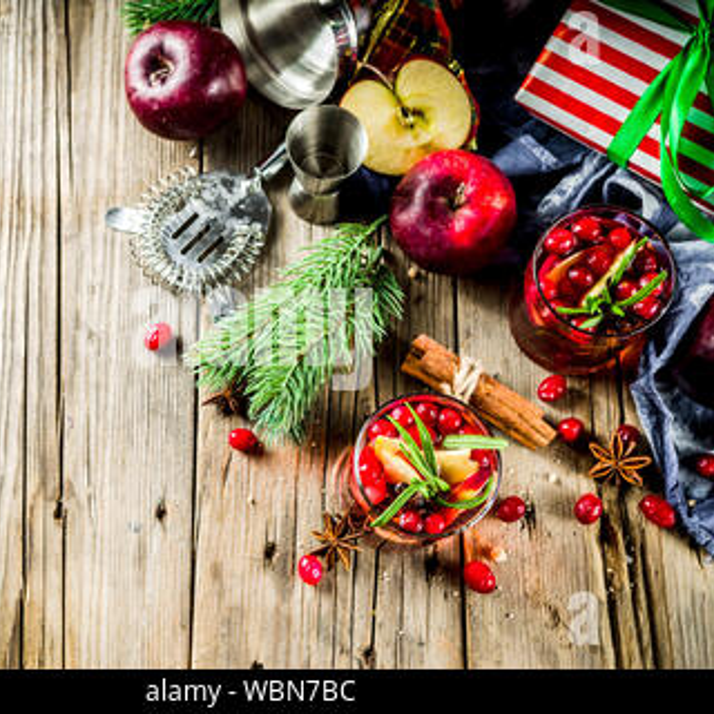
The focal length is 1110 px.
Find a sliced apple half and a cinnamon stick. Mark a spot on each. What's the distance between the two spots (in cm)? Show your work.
Sliced apple half: pixel (411, 114), depth ≈ 63.3 cm
Cinnamon stick: pixel (483, 396), depth ≈ 64.3 cm
Gap across the image ≈ 16.6 cm
Depth gap = 64.3 - 63.3 = 1.0 cm
Distance = sqrt(gap across the image^2 + depth gap^2) = sqrt(16.6^2 + 1.0^2) = 16.6 cm
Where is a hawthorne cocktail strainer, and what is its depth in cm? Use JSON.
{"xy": [201, 226], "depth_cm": 66.1}
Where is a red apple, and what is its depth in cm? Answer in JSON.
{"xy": [454, 213], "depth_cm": 61.3}
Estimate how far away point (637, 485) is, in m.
0.646
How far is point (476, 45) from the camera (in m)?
0.660
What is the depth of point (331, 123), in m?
0.626
